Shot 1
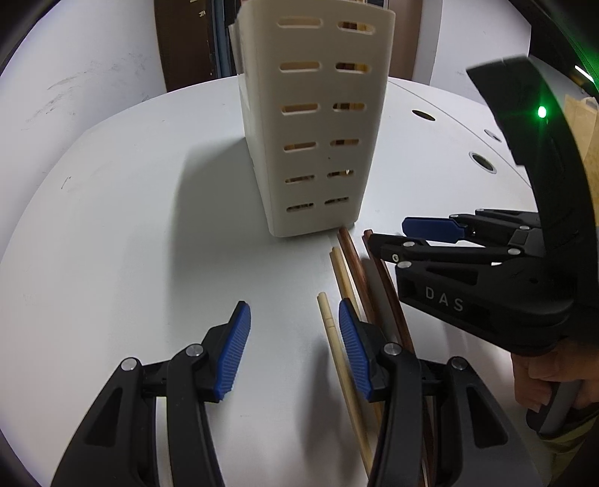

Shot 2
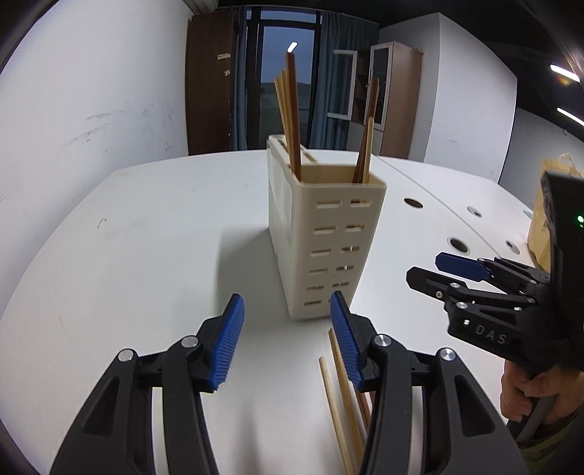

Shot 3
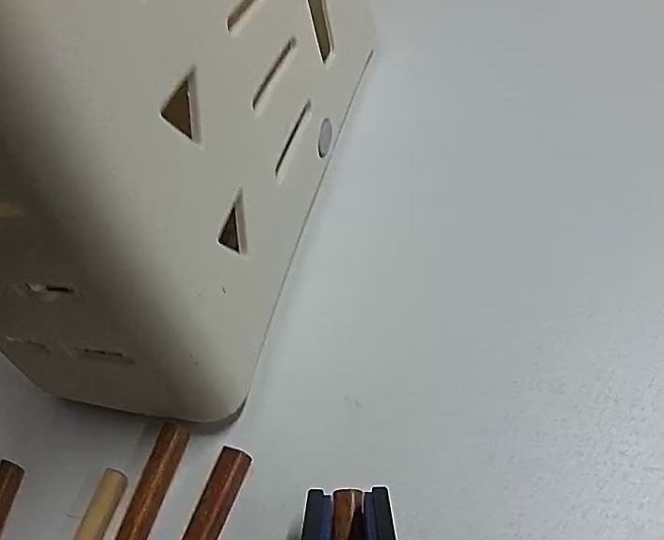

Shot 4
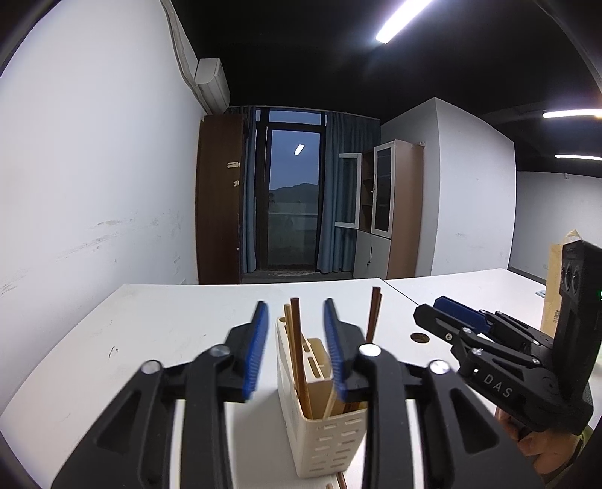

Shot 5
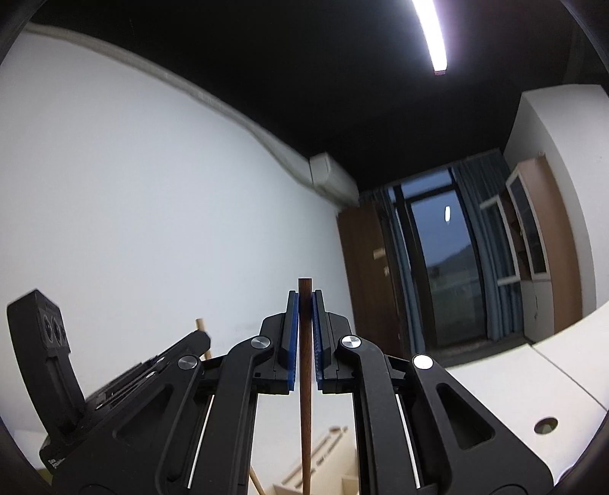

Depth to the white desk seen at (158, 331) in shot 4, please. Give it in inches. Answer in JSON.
{"estimate_in": 20.7}
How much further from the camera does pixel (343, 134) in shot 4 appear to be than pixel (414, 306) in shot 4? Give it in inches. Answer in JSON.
{"estimate_in": 90.4}
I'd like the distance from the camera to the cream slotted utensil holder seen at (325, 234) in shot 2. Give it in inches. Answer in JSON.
{"estimate_in": 6.7}
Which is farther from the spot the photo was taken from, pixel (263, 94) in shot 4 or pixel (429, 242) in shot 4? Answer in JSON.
{"estimate": "pixel (263, 94) in shot 4"}
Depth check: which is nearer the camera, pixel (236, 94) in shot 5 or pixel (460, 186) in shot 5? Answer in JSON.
{"estimate": "pixel (236, 94) in shot 5"}
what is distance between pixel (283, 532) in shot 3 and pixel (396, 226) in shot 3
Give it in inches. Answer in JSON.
{"estimate_in": 4.1}
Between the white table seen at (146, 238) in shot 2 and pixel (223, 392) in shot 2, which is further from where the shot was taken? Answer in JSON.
{"estimate": "white table seen at (146, 238) in shot 2"}
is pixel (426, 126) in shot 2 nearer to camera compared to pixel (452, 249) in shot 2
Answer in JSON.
{"estimate": false}
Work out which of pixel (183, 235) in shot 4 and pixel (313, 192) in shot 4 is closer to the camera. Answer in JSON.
{"estimate": "pixel (183, 235) in shot 4"}
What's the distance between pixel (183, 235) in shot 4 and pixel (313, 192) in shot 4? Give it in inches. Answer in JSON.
{"estimate_in": 81.5}
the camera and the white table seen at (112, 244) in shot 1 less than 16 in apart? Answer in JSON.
{"estimate": true}
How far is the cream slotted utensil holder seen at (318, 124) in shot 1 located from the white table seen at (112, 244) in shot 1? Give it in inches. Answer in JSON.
{"estimate_in": 8.7}
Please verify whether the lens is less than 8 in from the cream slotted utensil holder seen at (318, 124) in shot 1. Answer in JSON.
{"estimate": true}
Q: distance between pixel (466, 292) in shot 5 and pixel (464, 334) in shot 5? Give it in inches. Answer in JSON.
{"estimate_in": 22.5}
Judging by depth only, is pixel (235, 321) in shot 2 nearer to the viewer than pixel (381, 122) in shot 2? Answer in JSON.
{"estimate": true}
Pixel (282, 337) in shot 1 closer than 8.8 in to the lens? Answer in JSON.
{"estimate": true}
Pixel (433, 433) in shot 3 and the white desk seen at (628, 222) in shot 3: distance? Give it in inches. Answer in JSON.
{"estimate_in": 4.0}
